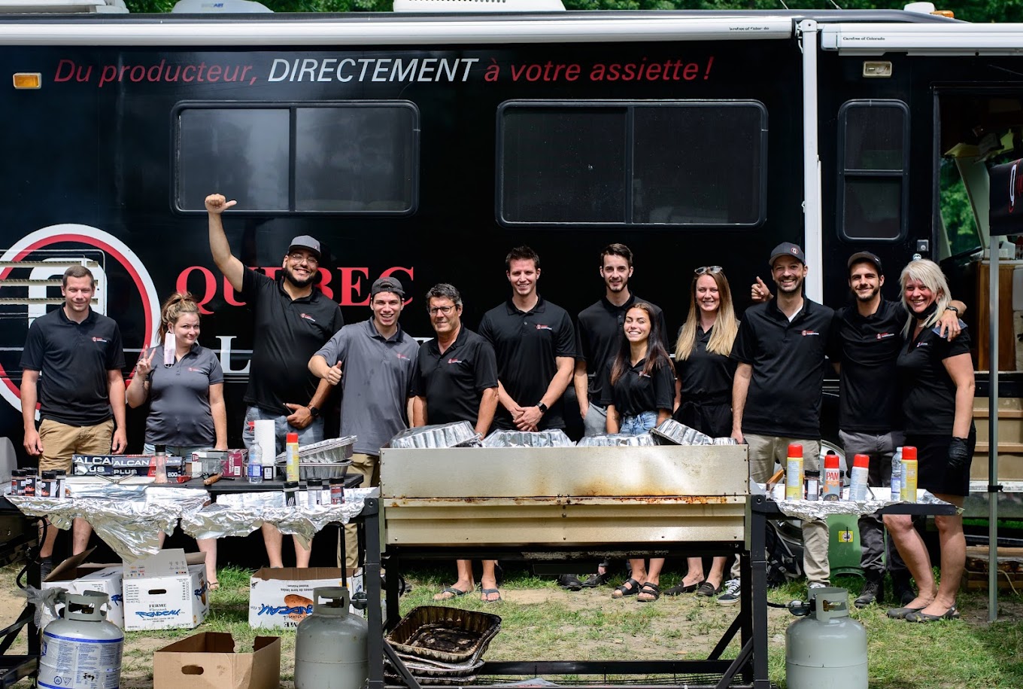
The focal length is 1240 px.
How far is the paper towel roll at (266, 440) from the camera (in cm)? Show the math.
Opposite edges: (263, 419), (265, 462)
Actual size ≈ 19.9 cm
Apparent size = √((265 - 263)² + (462 - 419)²) = 43 px
Distance = focal length · actual size / apparent size = 1240 · 19.9 / 43 = 573.9 cm
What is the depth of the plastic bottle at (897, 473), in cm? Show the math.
Opposite edges: (897, 446), (895, 501)
Actual size ≈ 22.8 cm
Apparent size = √((897 - 895)² + (501 - 446)²) = 55 px
Distance = focal length · actual size / apparent size = 1240 · 22.8 / 55 = 514.0 cm
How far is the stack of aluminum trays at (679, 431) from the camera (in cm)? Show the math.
Opposite edges: (663, 421), (712, 444)
Actual size ≈ 23.3 cm
Apparent size = √((712 - 663)² + (444 - 421)²) = 54 px
Distance = focal length · actual size / apparent size = 1240 · 23.3 / 54 = 535.0 cm
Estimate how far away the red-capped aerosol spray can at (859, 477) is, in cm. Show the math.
Opposite edges: (861, 454), (858, 501)
Actual size ≈ 19.8 cm
Apparent size = √((861 - 858)² + (501 - 454)²) = 47 px
Distance = focal length · actual size / apparent size = 1240 · 19.8 / 47 = 522.4 cm
